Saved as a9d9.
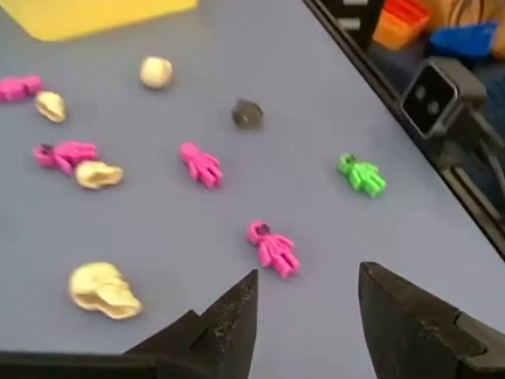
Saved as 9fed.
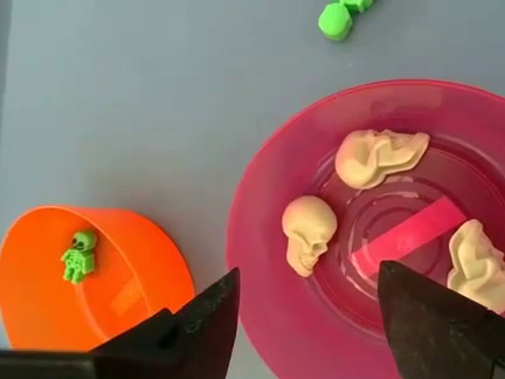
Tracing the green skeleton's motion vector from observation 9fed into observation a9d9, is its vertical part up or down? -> Up
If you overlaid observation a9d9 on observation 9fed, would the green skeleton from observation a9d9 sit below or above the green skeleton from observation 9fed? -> Above
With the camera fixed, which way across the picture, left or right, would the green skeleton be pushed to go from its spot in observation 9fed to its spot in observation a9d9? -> Right
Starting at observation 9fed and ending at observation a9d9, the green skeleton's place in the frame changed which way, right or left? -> Right
